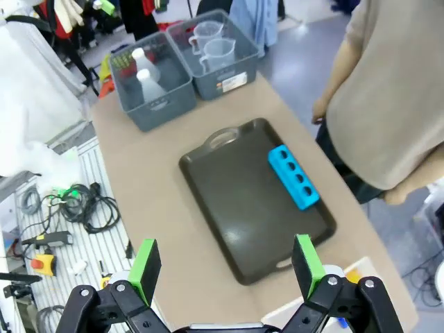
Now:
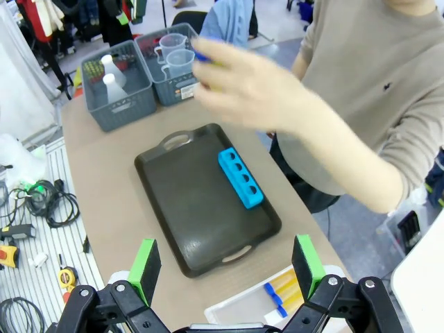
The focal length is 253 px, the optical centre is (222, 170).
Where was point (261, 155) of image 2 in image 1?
[312, 151]
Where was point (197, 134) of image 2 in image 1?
[243, 130]
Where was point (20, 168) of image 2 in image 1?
[51, 174]
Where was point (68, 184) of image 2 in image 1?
[105, 187]
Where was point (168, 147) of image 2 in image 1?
[213, 146]
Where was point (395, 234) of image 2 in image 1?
[432, 222]
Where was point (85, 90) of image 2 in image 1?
[117, 88]
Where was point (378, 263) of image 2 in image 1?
[415, 251]
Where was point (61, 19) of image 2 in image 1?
[80, 14]
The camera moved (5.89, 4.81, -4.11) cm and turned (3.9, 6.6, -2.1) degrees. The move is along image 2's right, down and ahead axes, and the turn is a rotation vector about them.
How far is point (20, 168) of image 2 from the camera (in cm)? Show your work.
Match in image 1: (51, 174)
Lens distortion: too large to triangulate
Estimated depth ≈ 73.6 cm
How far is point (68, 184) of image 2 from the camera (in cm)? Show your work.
Match in image 1: (105, 187)
Lens distortion: too large to triangulate
Estimated depth ≈ 85.7 cm
